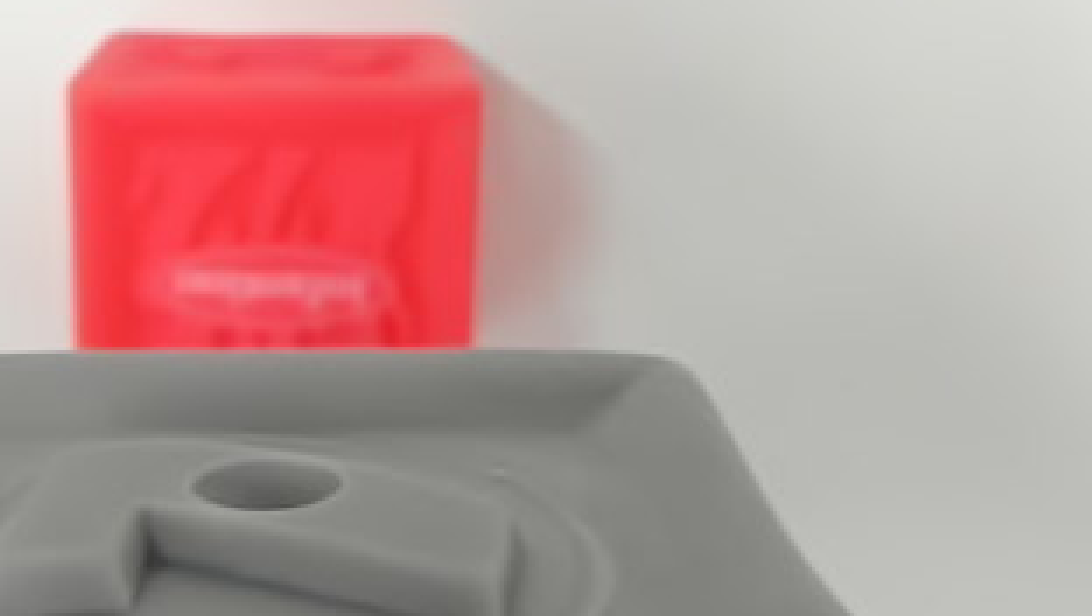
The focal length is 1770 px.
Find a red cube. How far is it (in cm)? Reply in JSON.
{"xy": [274, 183], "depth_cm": 23.5}
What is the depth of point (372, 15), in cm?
27.8
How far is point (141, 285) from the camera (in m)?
0.238
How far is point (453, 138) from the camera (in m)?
0.234
